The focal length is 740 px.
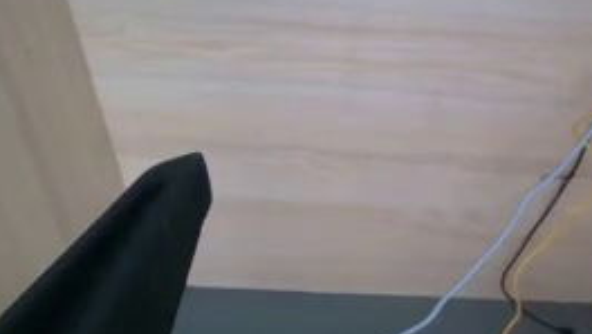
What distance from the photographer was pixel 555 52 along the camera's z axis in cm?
89.7

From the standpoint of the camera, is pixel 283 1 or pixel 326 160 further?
pixel 326 160

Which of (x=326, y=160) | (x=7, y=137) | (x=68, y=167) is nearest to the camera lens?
(x=7, y=137)

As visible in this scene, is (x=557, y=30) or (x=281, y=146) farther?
(x=281, y=146)

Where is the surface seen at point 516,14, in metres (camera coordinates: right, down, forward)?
(0.263, -0.181, 0.873)

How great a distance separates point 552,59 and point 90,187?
1.992 feet

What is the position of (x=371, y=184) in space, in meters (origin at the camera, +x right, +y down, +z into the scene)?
(0.112, 0.028, 1.089)

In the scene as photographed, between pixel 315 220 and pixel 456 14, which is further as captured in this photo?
pixel 315 220

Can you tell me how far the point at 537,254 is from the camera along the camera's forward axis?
1.139m

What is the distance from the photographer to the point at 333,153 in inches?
41.68

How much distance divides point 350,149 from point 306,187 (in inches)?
4.02

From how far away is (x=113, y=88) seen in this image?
1.035 metres

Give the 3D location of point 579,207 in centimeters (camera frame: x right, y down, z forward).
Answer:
(41.9, 6.0, 105.7)

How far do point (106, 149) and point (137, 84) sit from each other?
0.107 metres

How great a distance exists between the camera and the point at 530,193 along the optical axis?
1057mm

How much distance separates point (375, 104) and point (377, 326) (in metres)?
0.405

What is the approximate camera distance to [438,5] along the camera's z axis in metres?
0.882

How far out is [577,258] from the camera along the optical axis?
113.6cm

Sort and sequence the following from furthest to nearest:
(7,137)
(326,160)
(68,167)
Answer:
1. (326,160)
2. (68,167)
3. (7,137)

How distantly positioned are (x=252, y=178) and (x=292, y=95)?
16.4 centimetres

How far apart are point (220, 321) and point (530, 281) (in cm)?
50.7

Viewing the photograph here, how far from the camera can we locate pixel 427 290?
4.033 ft

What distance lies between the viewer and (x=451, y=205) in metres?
1.092
